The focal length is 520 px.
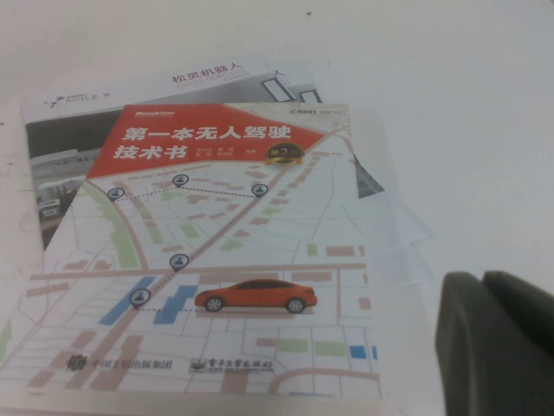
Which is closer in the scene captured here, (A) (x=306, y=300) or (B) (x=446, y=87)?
(A) (x=306, y=300)

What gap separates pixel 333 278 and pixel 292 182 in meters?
0.085

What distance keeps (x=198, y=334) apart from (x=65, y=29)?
47.7cm

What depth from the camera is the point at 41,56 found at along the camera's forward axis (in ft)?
1.773

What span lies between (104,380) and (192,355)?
40 millimetres

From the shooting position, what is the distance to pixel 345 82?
0.470m

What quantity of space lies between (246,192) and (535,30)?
394 millimetres

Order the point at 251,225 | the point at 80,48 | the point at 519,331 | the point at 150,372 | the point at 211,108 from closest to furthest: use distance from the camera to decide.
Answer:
1. the point at 519,331
2. the point at 150,372
3. the point at 251,225
4. the point at 211,108
5. the point at 80,48

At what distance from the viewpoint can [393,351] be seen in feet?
0.844

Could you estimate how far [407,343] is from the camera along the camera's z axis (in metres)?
0.261

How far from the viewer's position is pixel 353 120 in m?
0.421

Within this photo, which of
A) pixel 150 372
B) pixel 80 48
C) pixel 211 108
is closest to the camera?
pixel 150 372

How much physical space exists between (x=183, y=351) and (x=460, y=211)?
195 millimetres

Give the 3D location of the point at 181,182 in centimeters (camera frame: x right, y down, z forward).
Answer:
(-5.7, -2.0, 33.9)

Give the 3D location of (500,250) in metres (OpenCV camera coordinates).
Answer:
(0.134, 0.021, 0.306)

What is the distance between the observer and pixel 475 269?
296 millimetres

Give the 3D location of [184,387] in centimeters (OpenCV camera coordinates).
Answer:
(-3.7, 7.6, 22.8)

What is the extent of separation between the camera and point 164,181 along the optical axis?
1.117 feet

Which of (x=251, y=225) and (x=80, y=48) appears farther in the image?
(x=80, y=48)

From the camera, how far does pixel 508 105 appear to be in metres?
0.428

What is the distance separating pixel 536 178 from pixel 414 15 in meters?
0.300

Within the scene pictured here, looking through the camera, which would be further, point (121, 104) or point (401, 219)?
point (121, 104)

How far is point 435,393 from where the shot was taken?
0.240 meters
